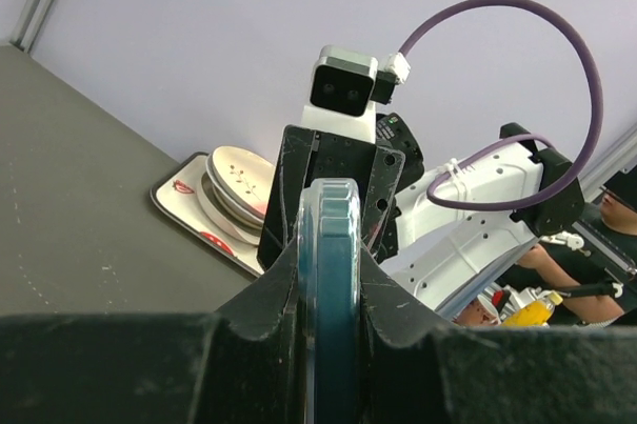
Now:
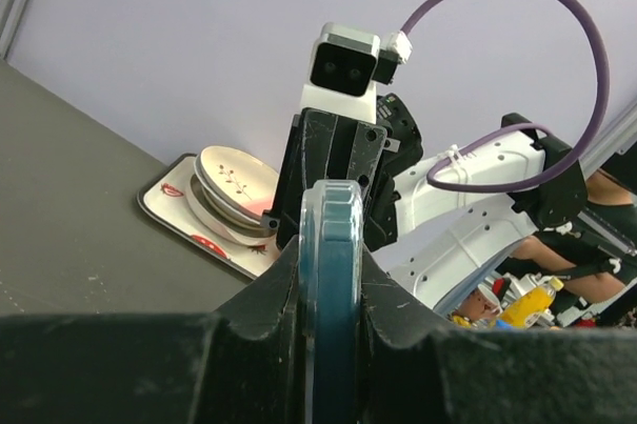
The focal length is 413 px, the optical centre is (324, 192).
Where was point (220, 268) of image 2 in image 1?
[227, 266]
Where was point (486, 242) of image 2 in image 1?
[485, 250]
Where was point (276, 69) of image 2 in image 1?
[290, 75]
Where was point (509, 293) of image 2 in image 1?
[508, 305]
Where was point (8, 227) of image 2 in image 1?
[29, 215]
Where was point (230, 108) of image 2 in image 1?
[242, 110]
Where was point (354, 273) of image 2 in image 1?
moved
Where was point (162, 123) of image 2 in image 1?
[176, 121]
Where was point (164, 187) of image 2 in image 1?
[176, 184]
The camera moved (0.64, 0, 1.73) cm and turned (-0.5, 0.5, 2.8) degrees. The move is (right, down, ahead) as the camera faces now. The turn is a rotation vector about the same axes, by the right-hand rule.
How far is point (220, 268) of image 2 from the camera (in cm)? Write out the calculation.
Same point in image 1: (227, 266)
Lens distortion: small
With the camera's turn undone = (227, 266) rotated by (0.5, -0.5, -2.8) degrees = (227, 267)
Shift in x = 227 - 220 = 7 px, too small to triangulate
Depth by eye ≈ 61.7 cm
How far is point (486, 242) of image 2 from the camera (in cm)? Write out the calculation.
Same point in image 1: (485, 250)
Lens distortion: small
With the camera's turn undone = (485, 250) rotated by (0.5, -0.5, -2.8) degrees = (483, 238)
Shift in y = 238 - 242 = -4 px, too small to triangulate
Depth by eye ≈ 50.3 cm
